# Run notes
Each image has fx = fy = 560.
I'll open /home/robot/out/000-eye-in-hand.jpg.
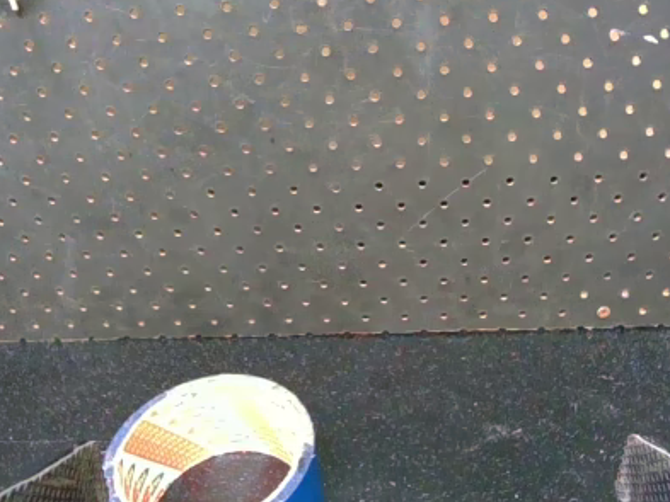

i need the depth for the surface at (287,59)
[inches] 12.2 in
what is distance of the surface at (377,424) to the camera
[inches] 11.9 in
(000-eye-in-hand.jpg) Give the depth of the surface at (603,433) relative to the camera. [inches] 11.0 in
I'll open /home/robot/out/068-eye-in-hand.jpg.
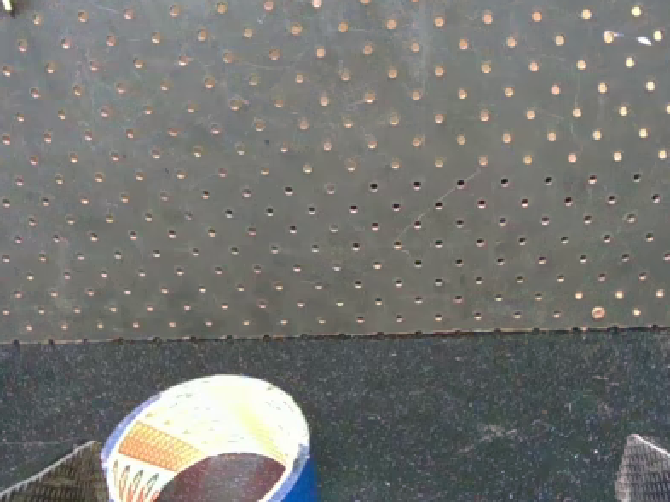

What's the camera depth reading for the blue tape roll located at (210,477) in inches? 11.1 in
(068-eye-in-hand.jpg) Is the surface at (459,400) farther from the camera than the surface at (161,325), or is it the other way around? the surface at (161,325)
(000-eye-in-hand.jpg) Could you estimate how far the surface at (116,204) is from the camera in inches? 14.1 in
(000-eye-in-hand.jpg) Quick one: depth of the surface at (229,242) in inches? 14.2 in
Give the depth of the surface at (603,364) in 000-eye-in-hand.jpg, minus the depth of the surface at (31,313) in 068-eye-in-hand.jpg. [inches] -2.9 in
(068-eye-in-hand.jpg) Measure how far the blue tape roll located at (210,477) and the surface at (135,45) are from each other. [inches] 9.3 in
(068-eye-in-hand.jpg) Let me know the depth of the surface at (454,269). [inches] 13.7 in
